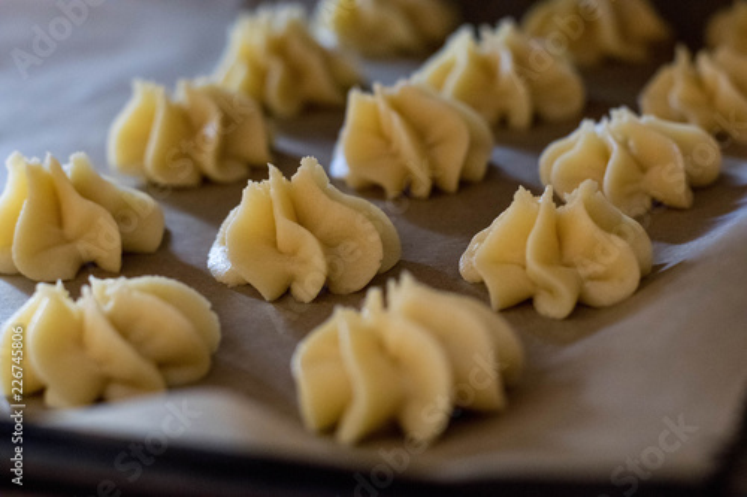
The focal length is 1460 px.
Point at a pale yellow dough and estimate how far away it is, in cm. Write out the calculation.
Pixel: (405, 363)
Endpoints: (298, 384), (519, 342)
Size in pixels = √((519 - 298)² + (384 - 342)²) = 225 px
Actual size ≈ 4.3 cm
Distance = focal length · actual size / size in pixels = 1460 · 4.3 / 225 = 27.9 cm
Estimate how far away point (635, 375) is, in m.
0.280
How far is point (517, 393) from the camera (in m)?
0.287
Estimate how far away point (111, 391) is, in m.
0.295
